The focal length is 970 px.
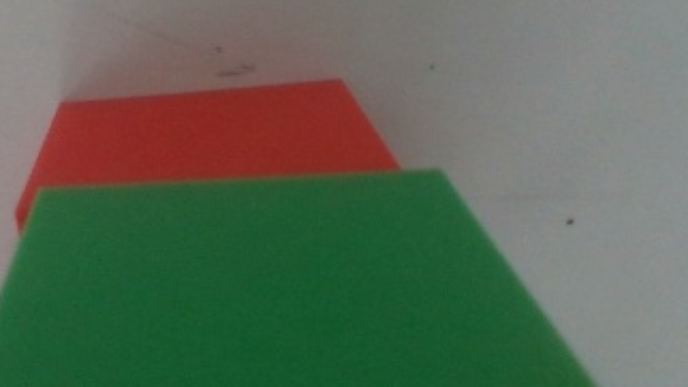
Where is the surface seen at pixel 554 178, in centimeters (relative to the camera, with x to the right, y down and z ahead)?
(3.8, -0.3, 18.2)

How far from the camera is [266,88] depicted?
6.60 inches

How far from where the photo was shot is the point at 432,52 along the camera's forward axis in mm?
171

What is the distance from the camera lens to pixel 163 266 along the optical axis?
0.099 meters

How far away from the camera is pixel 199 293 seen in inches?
3.71

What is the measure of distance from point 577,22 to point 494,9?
0.050 ft

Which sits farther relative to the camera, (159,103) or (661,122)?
(661,122)

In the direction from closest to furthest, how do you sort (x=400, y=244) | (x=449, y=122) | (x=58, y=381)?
(x=58, y=381), (x=400, y=244), (x=449, y=122)

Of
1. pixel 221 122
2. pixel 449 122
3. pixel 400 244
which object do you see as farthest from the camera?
pixel 449 122

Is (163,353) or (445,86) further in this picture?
(445,86)

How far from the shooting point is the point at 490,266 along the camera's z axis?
0.381ft

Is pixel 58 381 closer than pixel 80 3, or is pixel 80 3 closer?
pixel 58 381

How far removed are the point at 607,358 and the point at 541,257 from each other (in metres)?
0.025

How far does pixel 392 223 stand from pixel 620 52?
0.250 feet

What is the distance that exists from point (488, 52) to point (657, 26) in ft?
0.098

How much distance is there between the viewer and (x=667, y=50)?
0.585ft

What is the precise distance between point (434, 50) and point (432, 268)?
69mm

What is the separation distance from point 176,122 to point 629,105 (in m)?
0.082

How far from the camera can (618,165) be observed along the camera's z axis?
0.184 meters

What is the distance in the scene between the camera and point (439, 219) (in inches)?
4.93

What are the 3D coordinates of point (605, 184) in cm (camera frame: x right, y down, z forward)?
(4.7, -0.2, 18.4)

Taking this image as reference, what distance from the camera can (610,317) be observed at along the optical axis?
0.193 meters

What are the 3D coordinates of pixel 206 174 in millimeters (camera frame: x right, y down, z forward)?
(-19, -3, 135)
